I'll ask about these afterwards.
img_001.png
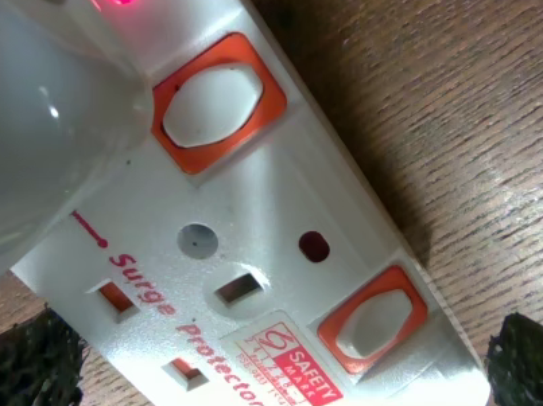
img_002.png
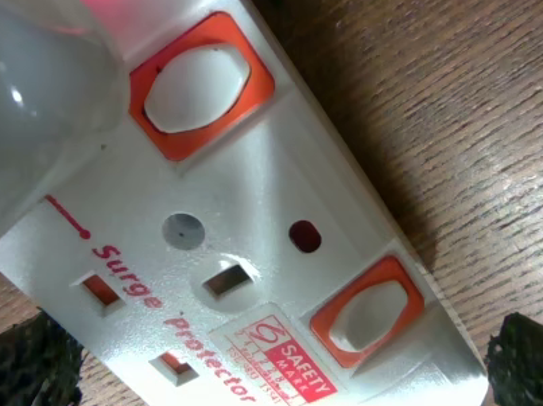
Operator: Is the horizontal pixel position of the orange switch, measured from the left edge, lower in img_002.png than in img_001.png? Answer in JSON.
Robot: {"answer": "no"}
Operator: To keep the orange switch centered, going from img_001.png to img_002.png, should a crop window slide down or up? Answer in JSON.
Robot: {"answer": "down"}
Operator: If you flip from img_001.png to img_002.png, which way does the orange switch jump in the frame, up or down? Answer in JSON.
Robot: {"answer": "down"}
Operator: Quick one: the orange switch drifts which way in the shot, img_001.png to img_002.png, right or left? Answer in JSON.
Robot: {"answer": "right"}
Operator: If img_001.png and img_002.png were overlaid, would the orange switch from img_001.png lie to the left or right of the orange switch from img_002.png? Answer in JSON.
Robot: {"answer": "left"}
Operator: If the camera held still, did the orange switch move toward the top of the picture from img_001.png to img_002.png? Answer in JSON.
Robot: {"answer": "no"}
